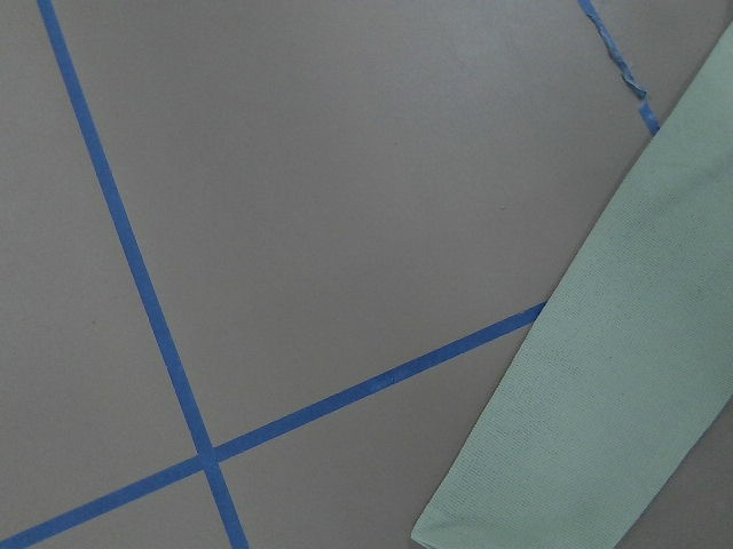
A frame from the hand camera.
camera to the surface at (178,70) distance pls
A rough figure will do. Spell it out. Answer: Sixteen inches
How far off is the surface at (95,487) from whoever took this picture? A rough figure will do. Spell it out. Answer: Thirteen inches
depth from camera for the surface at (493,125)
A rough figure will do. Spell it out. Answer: Sixteen inches
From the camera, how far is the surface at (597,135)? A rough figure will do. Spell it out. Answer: Sixteen inches
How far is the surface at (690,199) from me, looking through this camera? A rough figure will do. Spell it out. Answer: Sixteen inches
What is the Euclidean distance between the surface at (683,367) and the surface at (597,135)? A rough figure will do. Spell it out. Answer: Seven inches
